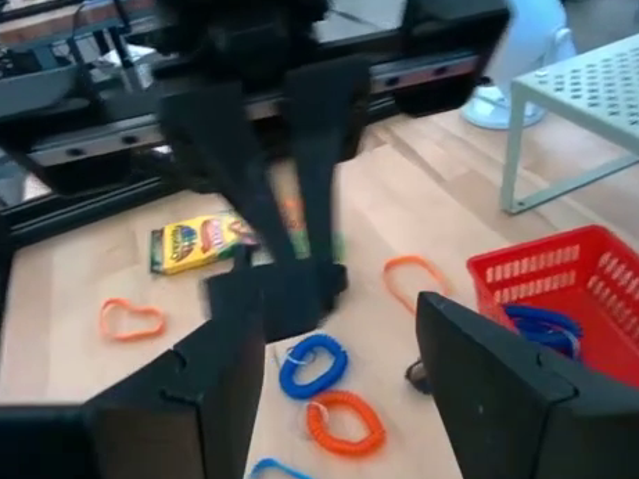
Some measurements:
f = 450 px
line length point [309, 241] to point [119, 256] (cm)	41
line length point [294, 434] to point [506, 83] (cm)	47
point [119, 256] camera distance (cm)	48
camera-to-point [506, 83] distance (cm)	55
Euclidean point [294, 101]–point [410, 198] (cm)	36
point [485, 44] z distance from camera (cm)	17
